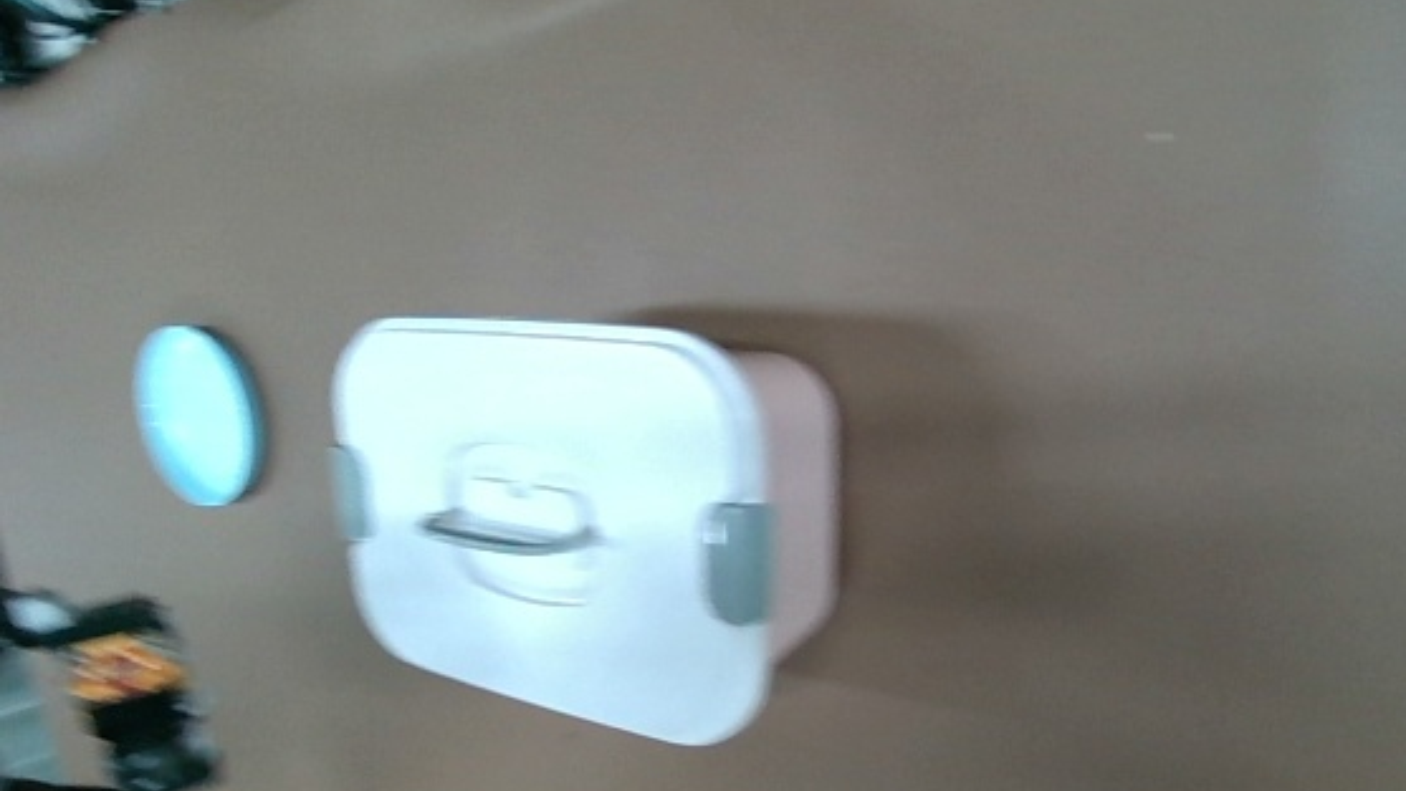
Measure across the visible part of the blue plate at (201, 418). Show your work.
Real size ≈ 18.9 cm
Edges: (185, 323), (215, 505)
Size in pixels = √((215 - 185)² + (505 - 323)²) = 184 px
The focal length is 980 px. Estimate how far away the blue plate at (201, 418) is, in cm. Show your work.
Distance = focal length · real size / size in pixels = 980 · 18.9 / 184 = 100.7 cm
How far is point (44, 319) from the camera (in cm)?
115.9
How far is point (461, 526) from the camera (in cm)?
60.2
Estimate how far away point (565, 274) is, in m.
0.737
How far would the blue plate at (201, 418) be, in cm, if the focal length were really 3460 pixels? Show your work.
Distance = focal length · real size / size in pixels = 3460 · 18.9 / 184 = 355.4 cm
